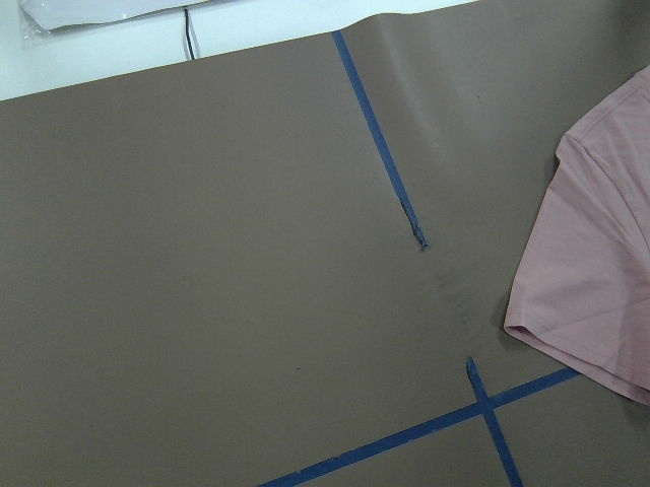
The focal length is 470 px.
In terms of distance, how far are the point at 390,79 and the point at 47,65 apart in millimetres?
407

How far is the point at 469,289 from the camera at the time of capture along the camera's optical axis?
1.427 ft

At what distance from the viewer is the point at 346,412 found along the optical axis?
1.290ft

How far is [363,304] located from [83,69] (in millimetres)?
441

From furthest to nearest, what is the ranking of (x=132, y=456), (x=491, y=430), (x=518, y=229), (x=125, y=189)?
1. (x=518, y=229)
2. (x=125, y=189)
3. (x=491, y=430)
4. (x=132, y=456)

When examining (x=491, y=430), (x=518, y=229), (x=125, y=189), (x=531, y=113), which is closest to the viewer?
(x=491, y=430)

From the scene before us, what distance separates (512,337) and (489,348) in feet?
0.082

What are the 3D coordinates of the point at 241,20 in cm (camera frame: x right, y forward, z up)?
(-10.9, 60.8, 29.1)

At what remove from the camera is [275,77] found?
18.83 inches

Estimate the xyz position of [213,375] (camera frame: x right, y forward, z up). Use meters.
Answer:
(-0.092, 0.391, -0.107)

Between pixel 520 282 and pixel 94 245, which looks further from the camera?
pixel 520 282

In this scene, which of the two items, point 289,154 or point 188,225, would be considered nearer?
point 188,225

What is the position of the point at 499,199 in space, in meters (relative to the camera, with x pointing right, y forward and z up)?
(0.171, 0.465, 0.046)

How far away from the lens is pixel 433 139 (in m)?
0.477

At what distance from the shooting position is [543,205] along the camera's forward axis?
18.44 inches

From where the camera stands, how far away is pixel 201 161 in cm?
44.4

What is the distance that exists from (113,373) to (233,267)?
129 millimetres

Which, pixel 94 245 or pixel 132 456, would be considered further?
pixel 94 245

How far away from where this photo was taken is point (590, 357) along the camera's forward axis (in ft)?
1.402

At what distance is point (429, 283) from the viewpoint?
432 millimetres

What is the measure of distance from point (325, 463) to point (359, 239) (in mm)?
192

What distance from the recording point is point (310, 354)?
0.403m

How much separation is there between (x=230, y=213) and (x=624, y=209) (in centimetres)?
39.2
